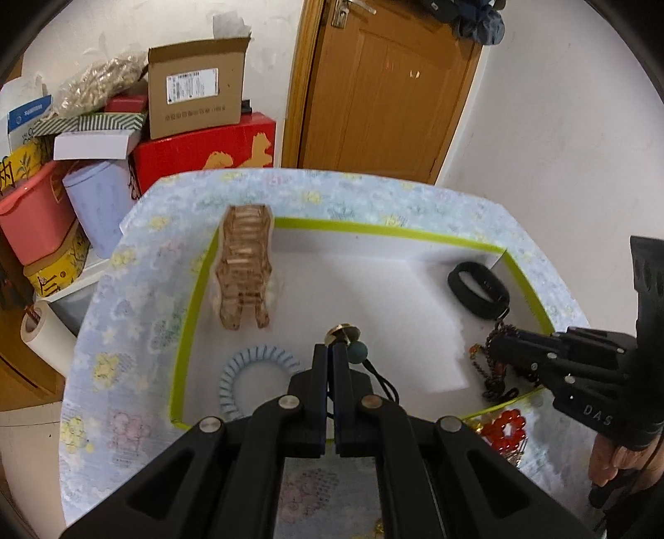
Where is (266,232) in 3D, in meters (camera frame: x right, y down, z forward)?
(-0.038, -0.032, 0.152)

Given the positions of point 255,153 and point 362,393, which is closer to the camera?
point 362,393

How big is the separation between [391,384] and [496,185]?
134.1cm

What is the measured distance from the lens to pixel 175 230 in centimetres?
21.2

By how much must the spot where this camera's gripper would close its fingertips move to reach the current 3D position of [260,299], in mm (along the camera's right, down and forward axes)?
(-35, -27, 0)

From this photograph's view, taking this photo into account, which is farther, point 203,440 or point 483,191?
point 483,191

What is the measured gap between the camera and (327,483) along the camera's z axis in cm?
10.4

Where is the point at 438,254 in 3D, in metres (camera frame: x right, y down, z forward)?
(0.105, -0.029, 0.226)

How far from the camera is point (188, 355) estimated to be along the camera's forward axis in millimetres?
116

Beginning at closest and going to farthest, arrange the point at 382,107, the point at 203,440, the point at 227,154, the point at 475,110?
the point at 203,440, the point at 227,154, the point at 382,107, the point at 475,110

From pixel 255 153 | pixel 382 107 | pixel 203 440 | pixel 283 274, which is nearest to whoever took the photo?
pixel 203 440

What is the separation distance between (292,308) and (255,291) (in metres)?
0.05

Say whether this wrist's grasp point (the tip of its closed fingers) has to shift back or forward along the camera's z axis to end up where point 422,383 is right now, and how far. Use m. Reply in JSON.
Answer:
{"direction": "forward", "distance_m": 0.020}

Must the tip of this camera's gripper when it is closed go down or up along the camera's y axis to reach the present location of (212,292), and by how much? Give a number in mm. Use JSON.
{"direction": "up", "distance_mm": 31}

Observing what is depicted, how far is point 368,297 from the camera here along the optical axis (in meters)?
0.19

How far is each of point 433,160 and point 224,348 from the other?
1.41 meters

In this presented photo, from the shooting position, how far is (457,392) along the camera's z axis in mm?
149

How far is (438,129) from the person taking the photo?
1.02 m

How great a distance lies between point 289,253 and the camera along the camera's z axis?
20.8cm

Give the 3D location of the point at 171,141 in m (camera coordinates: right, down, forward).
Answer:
(-0.389, -0.355, 0.469)

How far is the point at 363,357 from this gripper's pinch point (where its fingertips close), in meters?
0.02

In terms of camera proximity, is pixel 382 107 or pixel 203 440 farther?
pixel 382 107

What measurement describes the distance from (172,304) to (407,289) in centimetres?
18.5

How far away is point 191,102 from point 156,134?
0.380ft

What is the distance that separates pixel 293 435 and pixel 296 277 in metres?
0.14

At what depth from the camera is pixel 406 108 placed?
86.2 cm

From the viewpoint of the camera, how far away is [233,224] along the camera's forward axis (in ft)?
0.49
